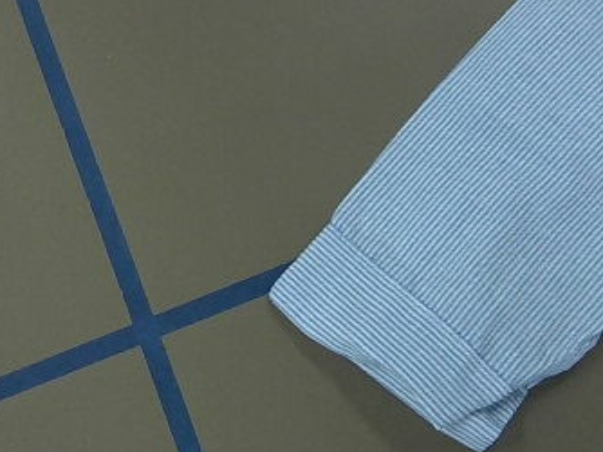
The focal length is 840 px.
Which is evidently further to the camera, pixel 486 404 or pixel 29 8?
pixel 29 8

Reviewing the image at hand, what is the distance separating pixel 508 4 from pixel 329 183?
0.403 ft

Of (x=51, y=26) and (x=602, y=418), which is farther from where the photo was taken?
(x=51, y=26)

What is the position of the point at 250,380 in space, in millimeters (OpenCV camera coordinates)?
(-23, 69, 376)

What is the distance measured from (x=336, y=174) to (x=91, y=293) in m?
0.12

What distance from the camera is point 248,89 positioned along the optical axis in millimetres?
395

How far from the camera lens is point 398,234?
15.03 inches

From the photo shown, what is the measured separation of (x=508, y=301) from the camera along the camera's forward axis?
0.37 metres

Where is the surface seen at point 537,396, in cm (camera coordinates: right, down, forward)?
(10.3, 7.5, 37.8)

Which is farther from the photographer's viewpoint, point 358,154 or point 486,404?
point 358,154

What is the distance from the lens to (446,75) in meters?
0.40

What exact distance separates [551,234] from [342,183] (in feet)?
0.32

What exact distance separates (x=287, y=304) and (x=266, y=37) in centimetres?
12.8

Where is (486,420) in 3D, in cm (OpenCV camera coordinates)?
(7.9, 8.3, 36.8)

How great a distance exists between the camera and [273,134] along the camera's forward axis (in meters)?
0.39

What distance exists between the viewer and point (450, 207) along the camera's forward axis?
0.38 m

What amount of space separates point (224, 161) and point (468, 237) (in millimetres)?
116

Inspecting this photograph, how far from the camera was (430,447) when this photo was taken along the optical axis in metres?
0.37

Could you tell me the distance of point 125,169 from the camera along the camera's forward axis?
38.9 centimetres

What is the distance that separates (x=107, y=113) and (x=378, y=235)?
140 mm

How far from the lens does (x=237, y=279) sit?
383mm
